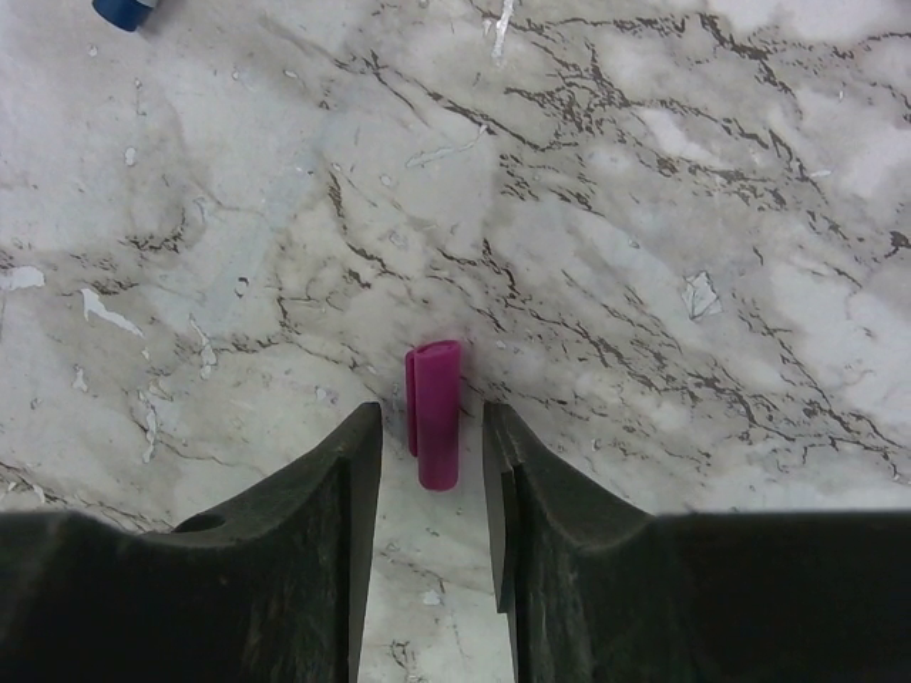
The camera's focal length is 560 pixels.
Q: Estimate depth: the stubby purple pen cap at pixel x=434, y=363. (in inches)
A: 5 inches
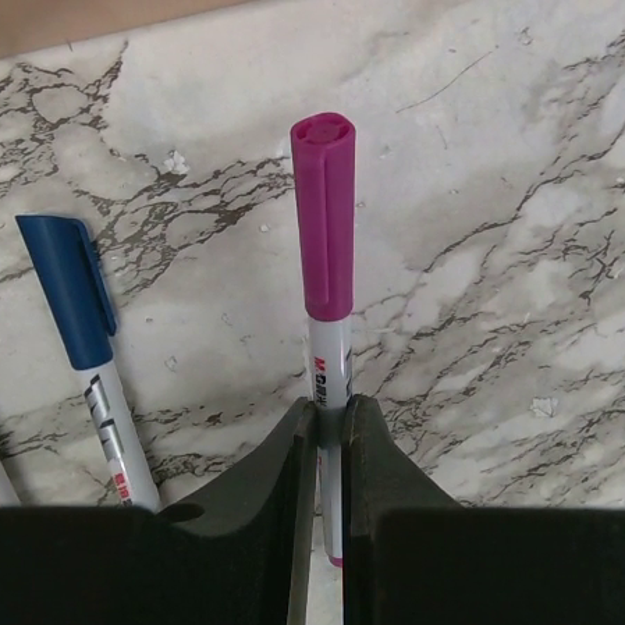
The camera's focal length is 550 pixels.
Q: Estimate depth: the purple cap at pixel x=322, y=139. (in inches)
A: 4 inches
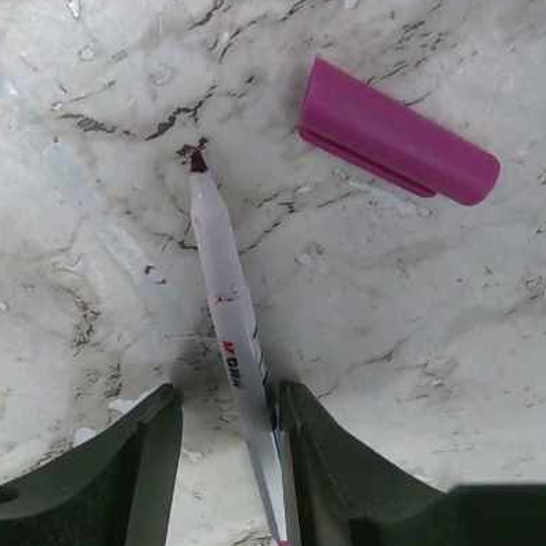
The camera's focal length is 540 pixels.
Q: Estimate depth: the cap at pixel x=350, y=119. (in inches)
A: 4 inches
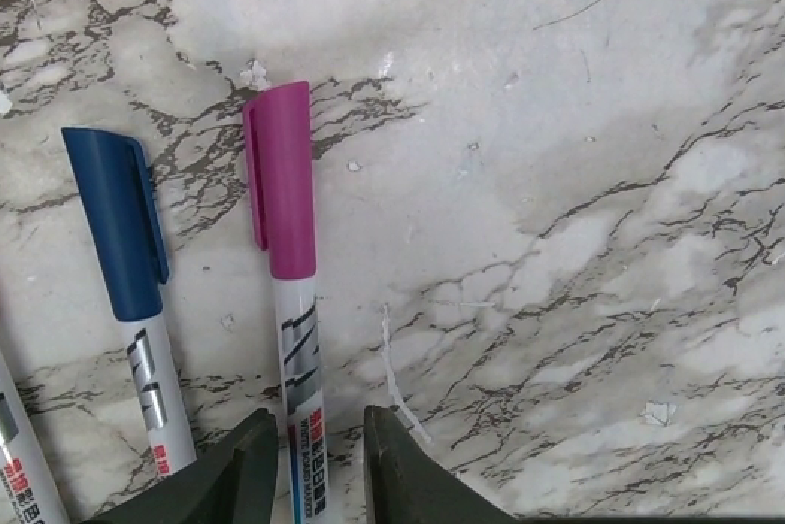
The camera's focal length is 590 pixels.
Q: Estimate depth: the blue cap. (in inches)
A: 5 inches
